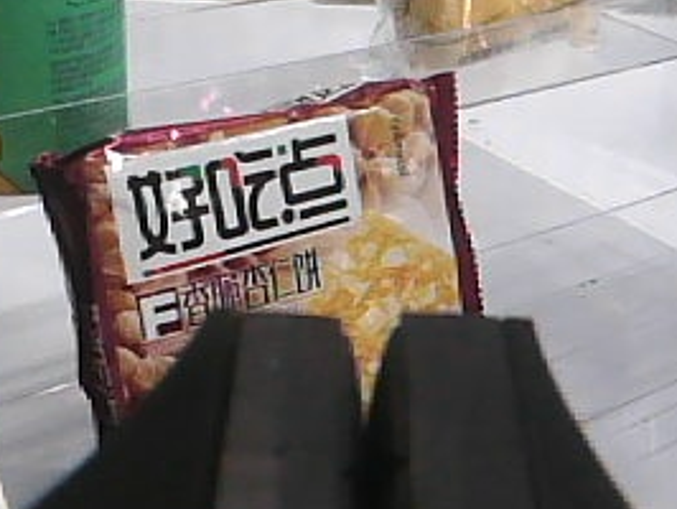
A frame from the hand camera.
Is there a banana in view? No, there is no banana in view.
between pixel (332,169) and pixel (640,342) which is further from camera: pixel (640,342)
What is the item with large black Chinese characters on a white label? A packet of almond biscuits
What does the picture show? A black two-fingered gripper is in front of a maroon-edged snack packet with large Chinese characters, with a green object and a yellowish package partly visible behind it.
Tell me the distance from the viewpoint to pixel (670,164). about 0.674 metres
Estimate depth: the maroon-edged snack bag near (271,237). about 0.374 metres
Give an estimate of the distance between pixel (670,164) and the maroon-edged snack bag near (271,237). about 0.364 metres
